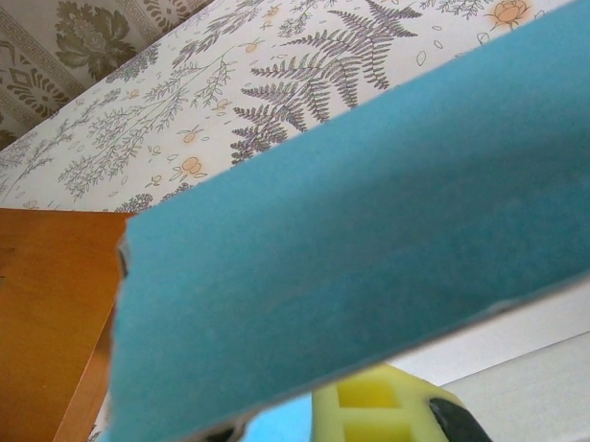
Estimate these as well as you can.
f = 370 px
distance camera point <154, 61>
Use inches. No need to be exact.
Answer: 13 inches.
the depth at point <90, 404> in inches? No need to be exact.
Answer: 7 inches.
How far from the camera would you say point <168, 101> is in inches? No need to be exact.
Answer: 11 inches.
Based on this photo, what's the distance between point <154, 61> and point <57, 274> in inches? No need to be exact.
Answer: 8 inches.
